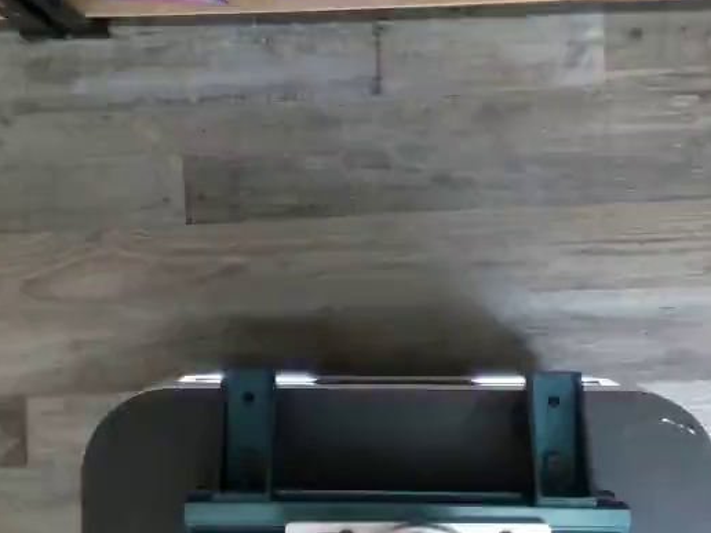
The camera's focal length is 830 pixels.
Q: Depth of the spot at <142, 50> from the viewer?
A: The spot at <142, 50> sits about 0.991 m away.
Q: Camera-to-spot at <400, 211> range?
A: 0.984 m from the camera.
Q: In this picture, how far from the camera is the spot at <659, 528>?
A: About 0.663 m.
